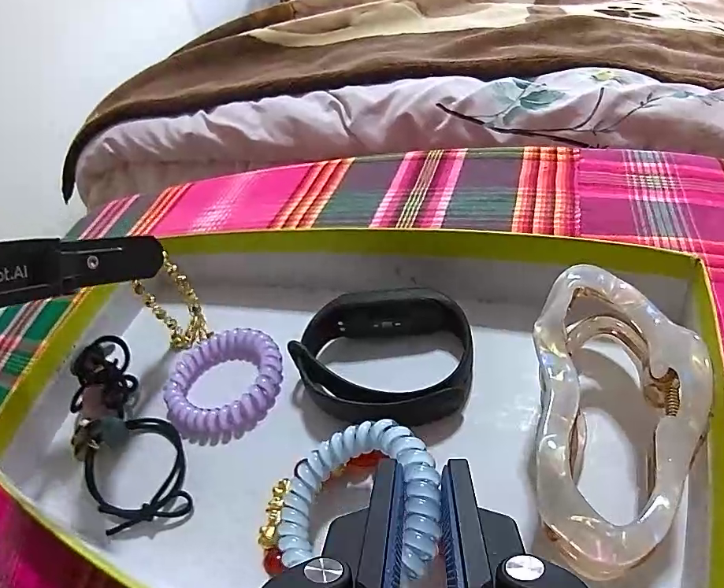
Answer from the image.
nearer the camera, point (x=499, y=195) or point (x=496, y=464)	point (x=496, y=464)
point (x=418, y=245)/point (x=551, y=62) closer to camera	point (x=418, y=245)
estimated depth of point (x=498, y=201)	24.8 cm
point (x=499, y=195) → point (x=496, y=464) length	15.9 cm
measured distance point (x=551, y=62) to point (x=498, y=201)	41.5 cm
point (x=363, y=330) camera range	18.7 cm
